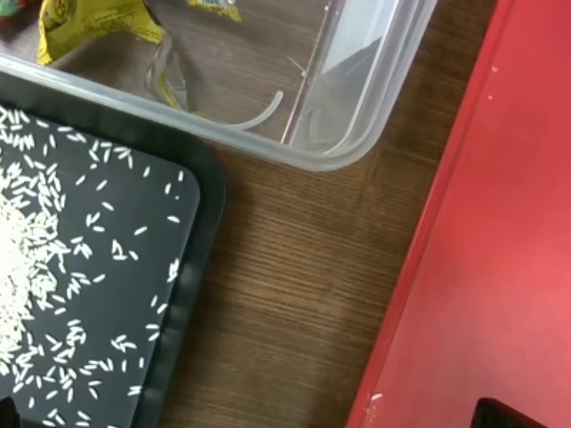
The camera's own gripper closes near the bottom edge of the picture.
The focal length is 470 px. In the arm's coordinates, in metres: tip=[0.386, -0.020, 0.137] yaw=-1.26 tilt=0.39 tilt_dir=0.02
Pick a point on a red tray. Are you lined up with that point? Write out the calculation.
Red tray: at (538, 321)
Going straight down, the gripper lands at: (214, 299)
Offset right in the image ≈ 0.184 m
Offset up in the image ≈ -0.015 m
Image right, in the arm's axes = (cos(yaw), sin(yaw)) = (cos(-1.26), sin(-1.26)) = (0.306, -0.952)
Image up, in the arm's axes = (-sin(yaw), cos(yaw)) = (0.952, 0.306)
Move = offset right · image right + offset up · image up = 0.184 · (0.306, -0.952) + (-0.015) · (0.952, 0.306) = (0.042, -0.180) m
Goal = tip + move = (0.386, -0.020) + (0.042, -0.180) = (0.428, -0.200) m
Length of the move = √(0.042² + (-0.180)²) = 0.185 m
Lined up (within 0.02 m)? 0.185 ≥ 0.02, so no
